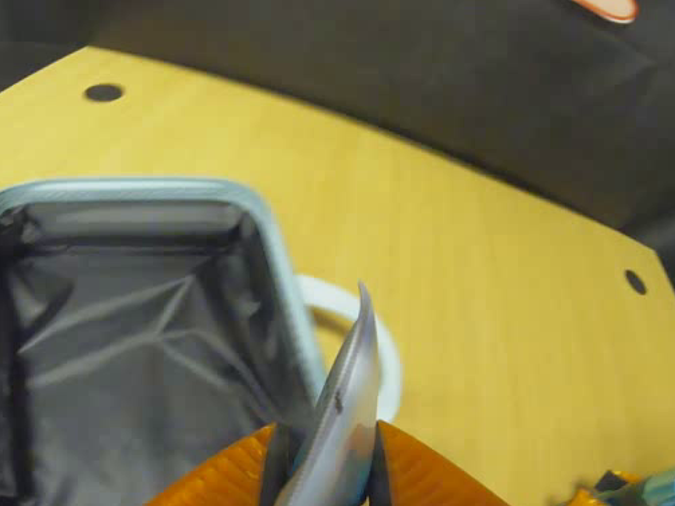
Out of the spot at pixel 114,149 and the spot at pixel 42,356, which is closer in? That would be the spot at pixel 42,356.
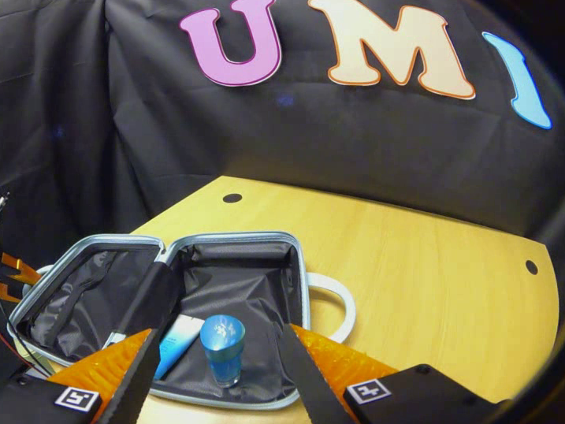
Out of the spot at pixel 414,211 and the spot at pixel 275,411, which is closer in? That would be the spot at pixel 275,411.
